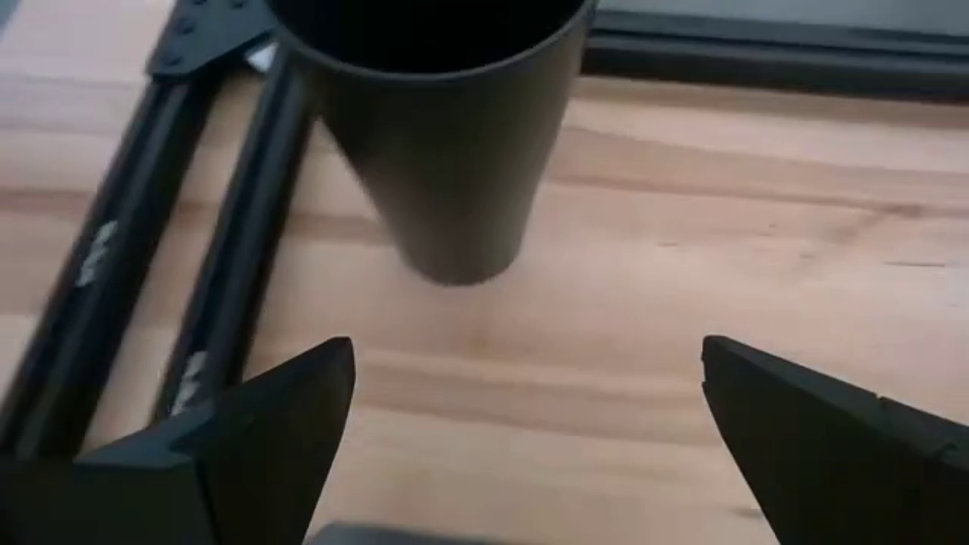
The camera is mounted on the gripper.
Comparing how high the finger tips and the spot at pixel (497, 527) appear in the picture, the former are higher.
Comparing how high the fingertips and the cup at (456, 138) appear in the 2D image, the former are lower.
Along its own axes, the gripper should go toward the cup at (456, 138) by 2 cm to the left and 5 cm up.
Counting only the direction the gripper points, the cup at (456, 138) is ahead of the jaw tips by 3 cm.
